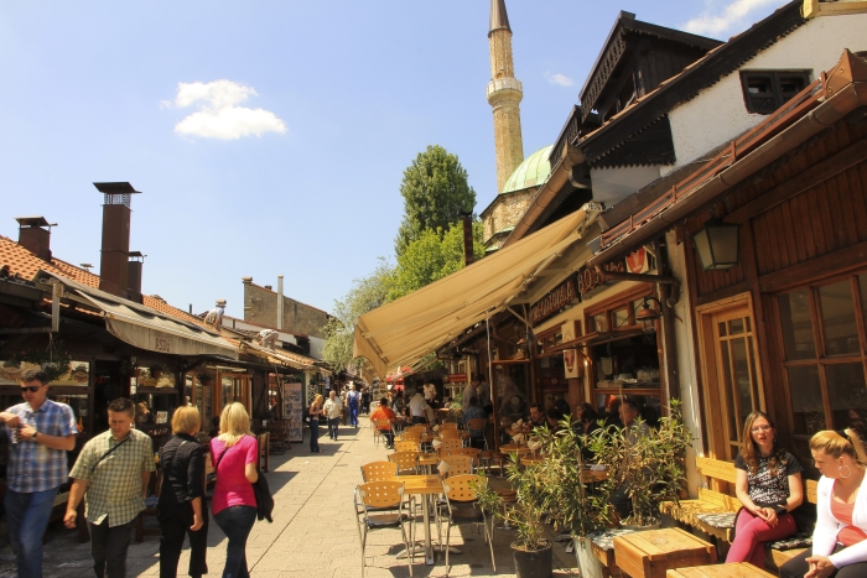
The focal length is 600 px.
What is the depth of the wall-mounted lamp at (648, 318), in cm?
587.5
